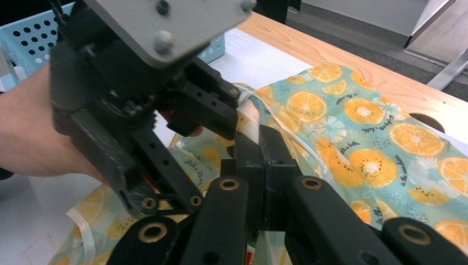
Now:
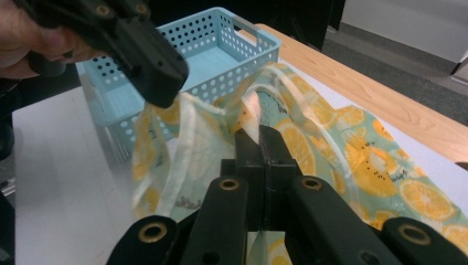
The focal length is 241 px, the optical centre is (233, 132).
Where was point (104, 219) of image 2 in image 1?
[33, 209]
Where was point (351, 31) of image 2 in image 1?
[312, 10]
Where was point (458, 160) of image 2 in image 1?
[408, 112]
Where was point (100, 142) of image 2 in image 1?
hidden
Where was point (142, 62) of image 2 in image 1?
moved
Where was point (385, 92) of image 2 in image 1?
[339, 53]
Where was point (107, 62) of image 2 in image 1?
[34, 37]
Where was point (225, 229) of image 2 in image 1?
on the gripper
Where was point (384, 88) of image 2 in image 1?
[338, 50]
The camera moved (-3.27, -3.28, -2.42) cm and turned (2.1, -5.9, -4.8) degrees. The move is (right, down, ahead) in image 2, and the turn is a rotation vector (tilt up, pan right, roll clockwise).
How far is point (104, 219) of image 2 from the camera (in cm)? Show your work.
In image 1: (33, 209)
Lens distortion: small
Without the rotation = (33, 209) rotated by (-2.1, 5.9, 4.8) degrees = (64, 198)
Disparity in x = 64 - 104 = -40 px
Pixels from centre = 64 - 233 = -169 px
Depth = (focal length * move right - pixels from centre * move ahead) / disparity = (241 * (-3.27) - (-169) * (-2.42)) / (-40) = (-788.07 - 408.98) / (-40) = -1197.05 / (-40) = 29.9 cm
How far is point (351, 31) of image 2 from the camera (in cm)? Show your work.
In image 1: (312, 10)
Lens distortion: small
Without the rotation = (312, 10) rotated by (-2.1, 5.9, 4.8) degrees = (349, 24)
Disparity in y = 24 - 31 = -7 px, too small to triangulate
Estimated depth ≈ 170.8 cm
